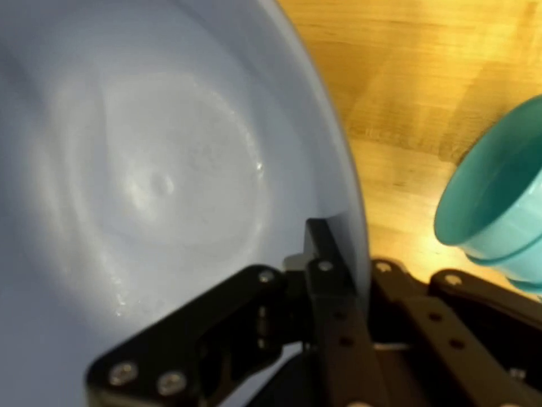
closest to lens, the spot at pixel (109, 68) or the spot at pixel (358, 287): spot at pixel (358, 287)
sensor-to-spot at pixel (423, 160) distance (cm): 24.1
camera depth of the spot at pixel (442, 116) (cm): 22.7
